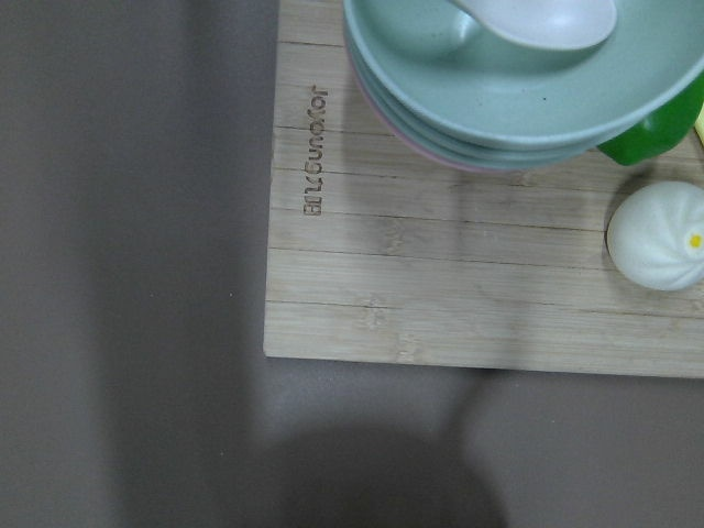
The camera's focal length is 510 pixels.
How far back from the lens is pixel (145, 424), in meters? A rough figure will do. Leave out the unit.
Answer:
0.32
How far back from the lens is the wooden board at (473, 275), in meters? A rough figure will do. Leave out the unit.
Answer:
0.30
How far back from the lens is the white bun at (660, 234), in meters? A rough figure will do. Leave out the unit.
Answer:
0.26
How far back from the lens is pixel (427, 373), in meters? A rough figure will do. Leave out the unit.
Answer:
0.32
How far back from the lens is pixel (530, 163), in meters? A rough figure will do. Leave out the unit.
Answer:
0.20
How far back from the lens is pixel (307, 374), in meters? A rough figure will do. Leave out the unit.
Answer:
0.32
